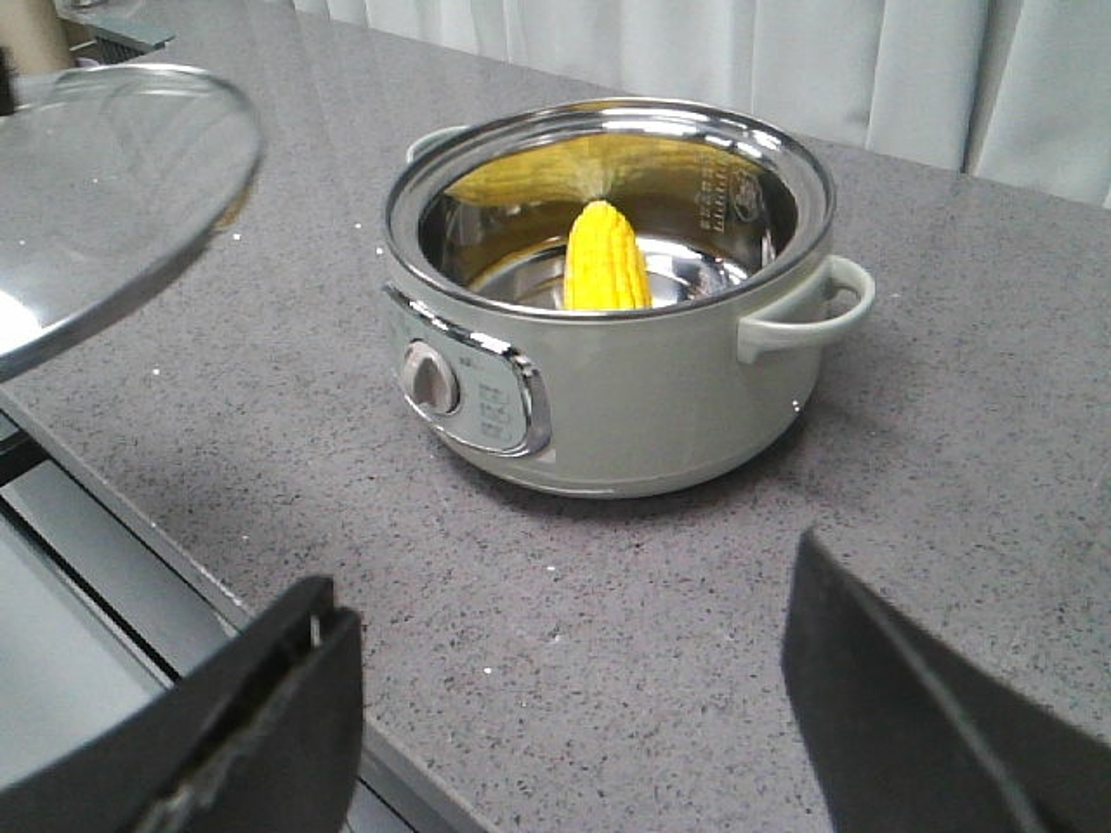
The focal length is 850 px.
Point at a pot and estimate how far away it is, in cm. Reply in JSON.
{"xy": [631, 403], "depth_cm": 39.6}
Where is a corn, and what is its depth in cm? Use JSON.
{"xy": [603, 273], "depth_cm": 47.7}
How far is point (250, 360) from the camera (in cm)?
59.3
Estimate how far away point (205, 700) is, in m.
0.08
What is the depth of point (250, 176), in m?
0.31
